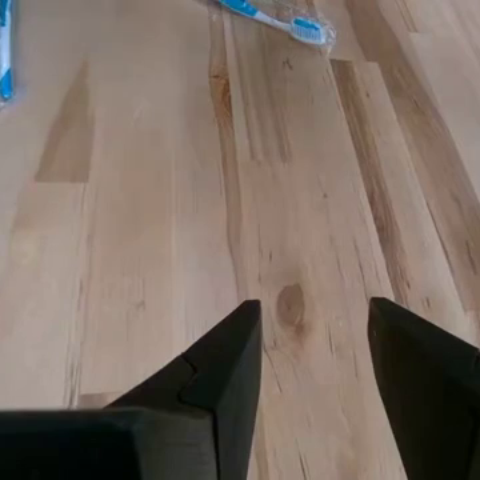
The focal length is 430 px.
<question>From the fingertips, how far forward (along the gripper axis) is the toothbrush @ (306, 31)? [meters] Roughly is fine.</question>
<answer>0.32</answer>
